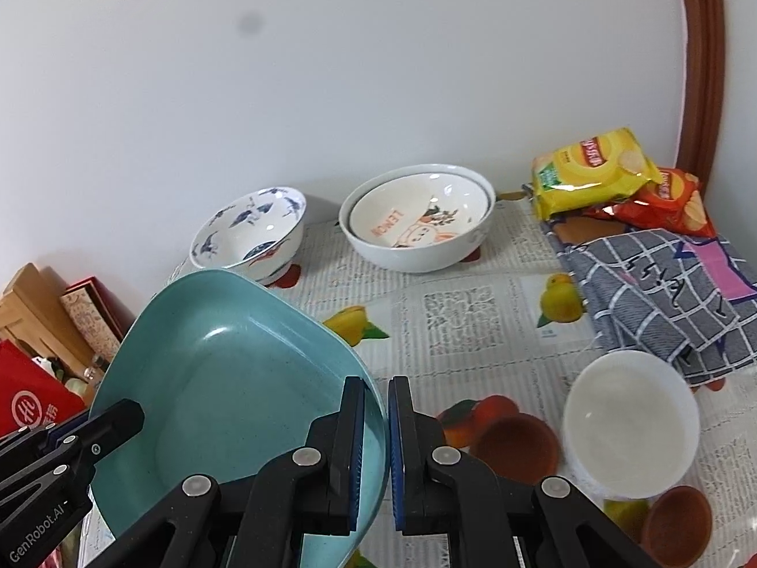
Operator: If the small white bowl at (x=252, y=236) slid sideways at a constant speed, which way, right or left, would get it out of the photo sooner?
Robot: left
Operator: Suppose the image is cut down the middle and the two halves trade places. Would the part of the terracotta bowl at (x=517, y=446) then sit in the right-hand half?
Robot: no
